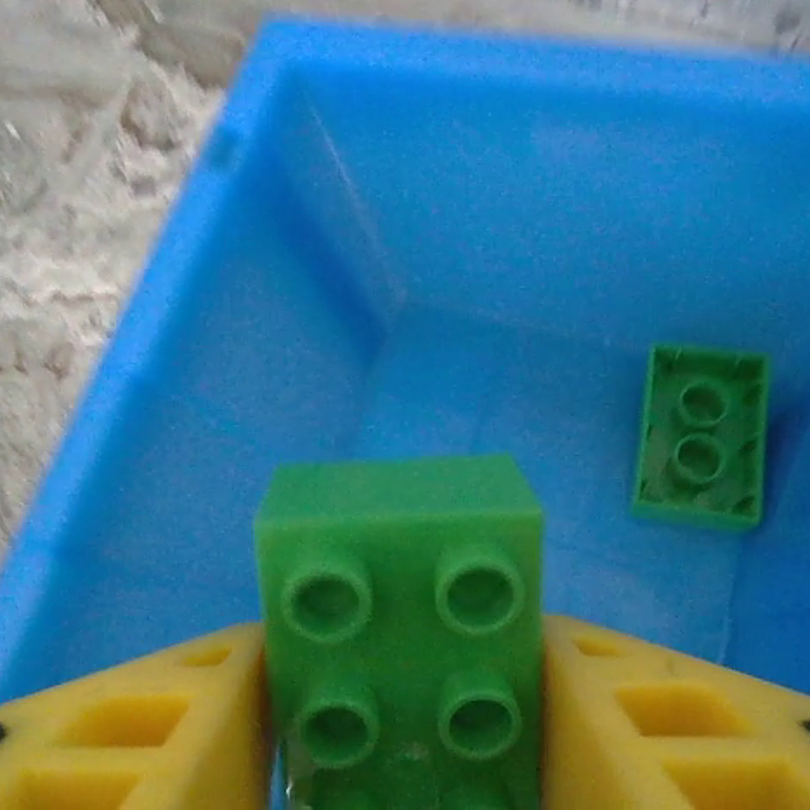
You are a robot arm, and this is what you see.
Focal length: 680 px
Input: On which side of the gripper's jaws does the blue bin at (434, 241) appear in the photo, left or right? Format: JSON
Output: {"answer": "right"}
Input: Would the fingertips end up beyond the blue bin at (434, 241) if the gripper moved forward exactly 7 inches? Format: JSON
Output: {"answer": true}
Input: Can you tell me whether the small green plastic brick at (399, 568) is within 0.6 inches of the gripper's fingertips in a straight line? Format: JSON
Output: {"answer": false}
